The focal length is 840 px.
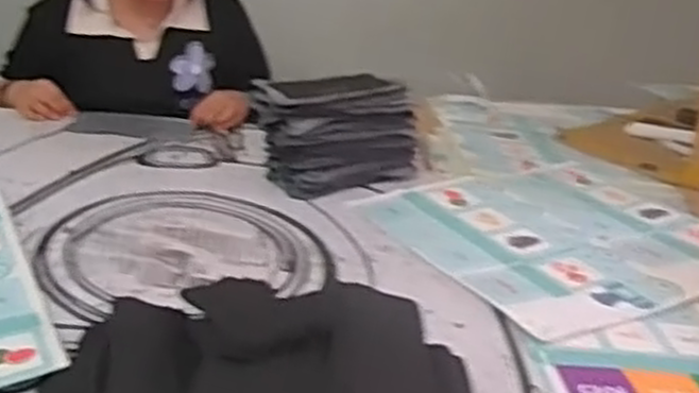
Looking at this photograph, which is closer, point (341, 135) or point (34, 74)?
point (341, 135)

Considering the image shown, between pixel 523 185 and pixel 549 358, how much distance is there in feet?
1.596

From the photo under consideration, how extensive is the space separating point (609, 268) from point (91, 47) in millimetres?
1098

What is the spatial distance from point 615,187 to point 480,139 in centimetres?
27.4

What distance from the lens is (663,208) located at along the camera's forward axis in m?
1.391

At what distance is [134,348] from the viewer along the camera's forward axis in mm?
780

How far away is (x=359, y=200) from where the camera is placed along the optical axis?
130.0 cm

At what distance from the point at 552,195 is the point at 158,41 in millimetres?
848

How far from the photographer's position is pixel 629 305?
112.1 centimetres

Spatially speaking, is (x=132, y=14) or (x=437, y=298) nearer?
(x=437, y=298)

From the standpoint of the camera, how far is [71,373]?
0.823m

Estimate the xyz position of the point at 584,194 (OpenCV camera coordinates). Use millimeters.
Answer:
(369, -4, 1438)

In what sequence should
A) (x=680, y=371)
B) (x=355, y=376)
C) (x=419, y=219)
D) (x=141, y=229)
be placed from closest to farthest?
(x=355, y=376)
(x=680, y=371)
(x=141, y=229)
(x=419, y=219)

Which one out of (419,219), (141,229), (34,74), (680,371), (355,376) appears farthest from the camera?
(34,74)

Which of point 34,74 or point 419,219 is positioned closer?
point 419,219

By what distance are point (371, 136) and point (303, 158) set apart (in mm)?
113

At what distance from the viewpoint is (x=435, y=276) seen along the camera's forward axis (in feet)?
3.664

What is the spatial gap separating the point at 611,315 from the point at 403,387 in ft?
1.511

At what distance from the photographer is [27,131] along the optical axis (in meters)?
1.482

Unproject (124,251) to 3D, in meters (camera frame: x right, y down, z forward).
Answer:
(-0.299, 0.073, 1.096)

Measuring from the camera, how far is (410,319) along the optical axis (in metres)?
0.802

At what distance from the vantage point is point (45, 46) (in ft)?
5.392

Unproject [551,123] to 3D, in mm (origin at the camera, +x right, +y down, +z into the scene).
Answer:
(391, -145, 1758)
